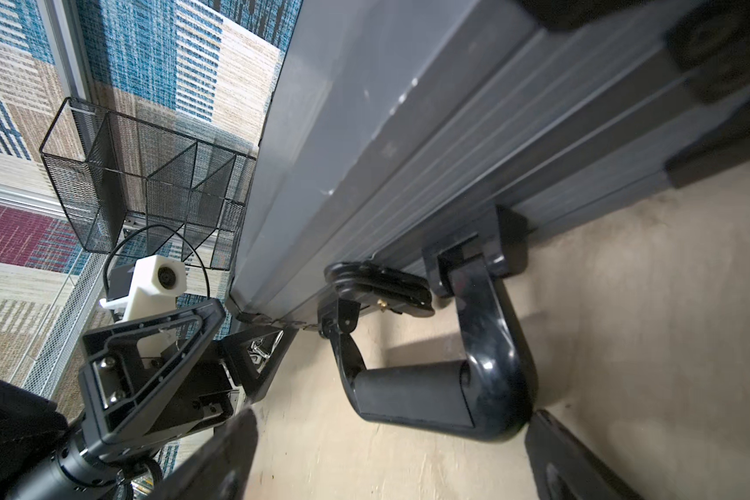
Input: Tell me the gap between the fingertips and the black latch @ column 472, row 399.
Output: 2.7cm
